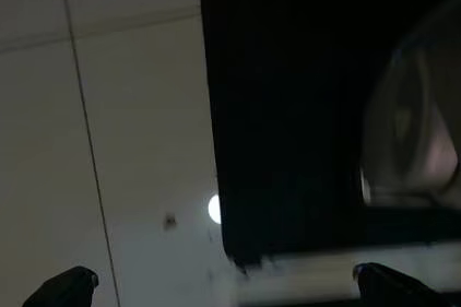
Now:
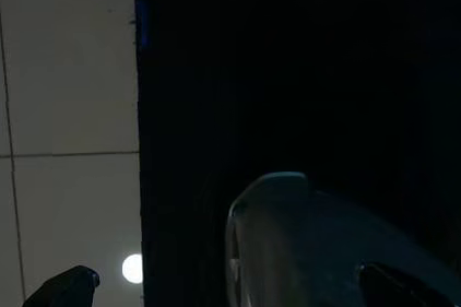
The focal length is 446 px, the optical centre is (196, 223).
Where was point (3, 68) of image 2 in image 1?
out of view
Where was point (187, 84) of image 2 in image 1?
out of view
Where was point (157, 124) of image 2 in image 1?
out of view
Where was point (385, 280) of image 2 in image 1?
on the gripper
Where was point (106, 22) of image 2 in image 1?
out of view
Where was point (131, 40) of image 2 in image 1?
out of view
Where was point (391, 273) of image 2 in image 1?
on the gripper
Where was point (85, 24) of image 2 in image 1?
out of view
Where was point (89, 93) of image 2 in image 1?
out of view
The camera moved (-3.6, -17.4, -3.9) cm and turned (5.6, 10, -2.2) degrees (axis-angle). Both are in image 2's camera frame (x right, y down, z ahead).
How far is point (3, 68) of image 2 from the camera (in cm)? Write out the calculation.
In image 1: out of view, so can't triangulate
Depth ≈ 56.3 cm
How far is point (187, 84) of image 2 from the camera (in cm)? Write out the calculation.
In image 1: out of view, so can't triangulate
Depth ≈ 56.2 cm
